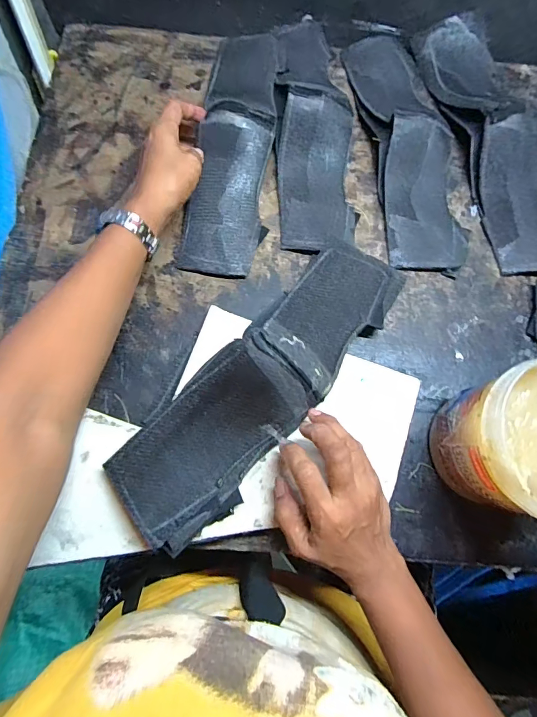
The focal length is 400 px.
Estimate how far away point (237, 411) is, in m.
0.32
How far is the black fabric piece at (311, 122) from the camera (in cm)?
47.3
